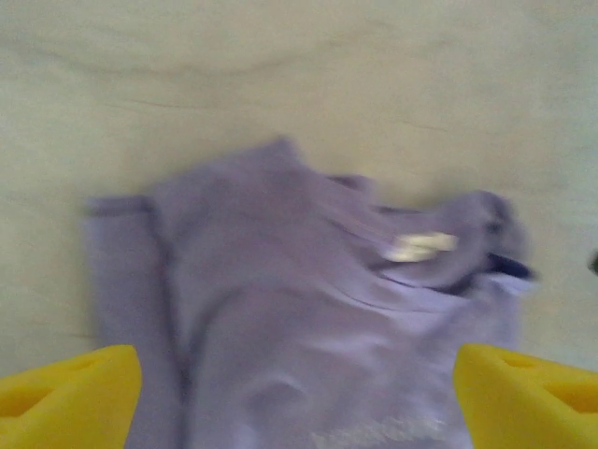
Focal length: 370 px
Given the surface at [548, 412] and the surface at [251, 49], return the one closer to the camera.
The surface at [548, 412].
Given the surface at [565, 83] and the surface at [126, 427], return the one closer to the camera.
The surface at [126, 427].
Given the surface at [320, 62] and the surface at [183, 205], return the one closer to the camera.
The surface at [183, 205].
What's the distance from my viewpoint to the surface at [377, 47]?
Roughly 0.220m.
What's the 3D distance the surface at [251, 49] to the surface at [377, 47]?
Roughly 0.086m.
